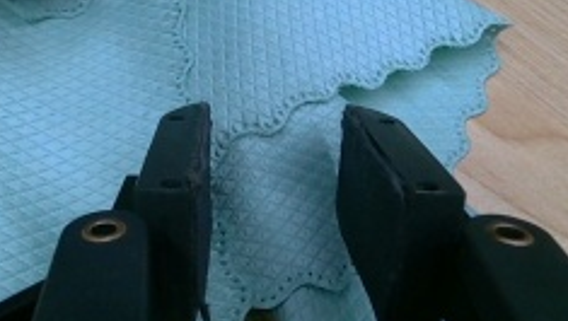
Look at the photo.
Prompt: Need depth of the spot at <503, 206> from the camera.
Response: 12.0cm

Prompt: Need depth of the spot at <433, 92> from the camera.
Response: 13.2cm

Prompt: Need depth of the spot at <404, 237> from the camera.
Response: 7.0cm

Prompt: Need depth of the spot at <378, 213> from the camera.
Response: 7.7cm

Prompt: Need depth of the spot at <27, 88> from the camera.
Response: 10.2cm

Prompt: Need depth of the spot at <3, 88> from the camera.
Response: 10.1cm

Prompt: If I'm looking through this camera, how far away is the spot at <262, 247>?
Response: 9.4cm

Prompt: What's the as-the-crow-flies distance from the spot at <433, 92> to the spot at <27, 88>?
Response: 9.3cm

